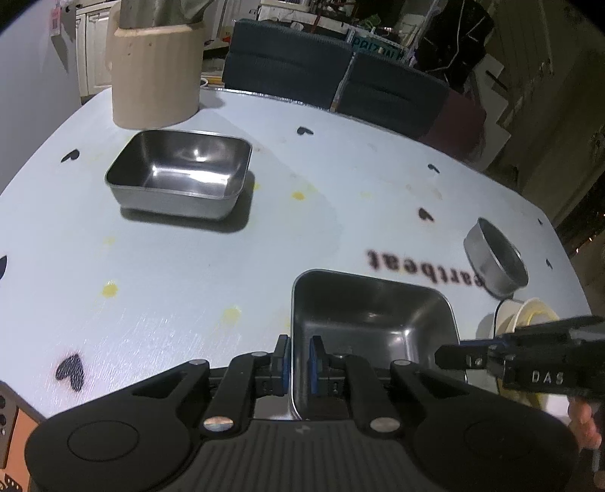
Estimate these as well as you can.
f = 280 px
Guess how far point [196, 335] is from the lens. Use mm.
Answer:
The camera is 205 mm from point [196, 335].
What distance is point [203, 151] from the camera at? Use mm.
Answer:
It's roughly 275 mm from the lens.
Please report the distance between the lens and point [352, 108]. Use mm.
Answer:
Somewhere near 819 mm.
